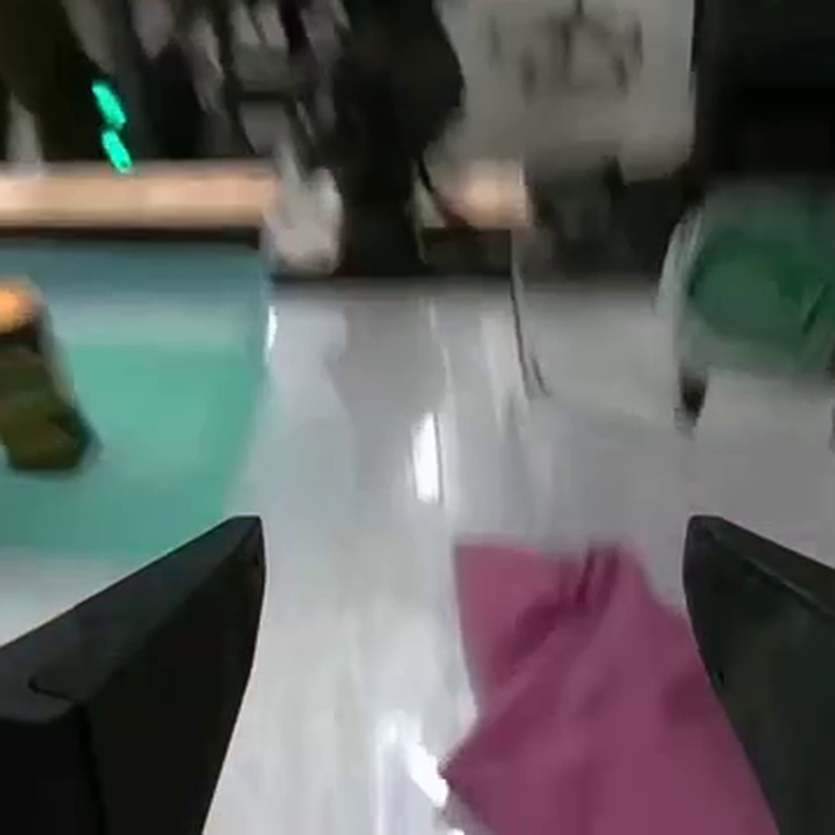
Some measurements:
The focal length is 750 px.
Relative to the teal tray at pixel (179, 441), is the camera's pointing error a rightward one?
yes
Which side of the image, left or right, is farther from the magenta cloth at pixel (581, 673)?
left
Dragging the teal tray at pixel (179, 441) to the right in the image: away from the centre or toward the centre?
toward the centre
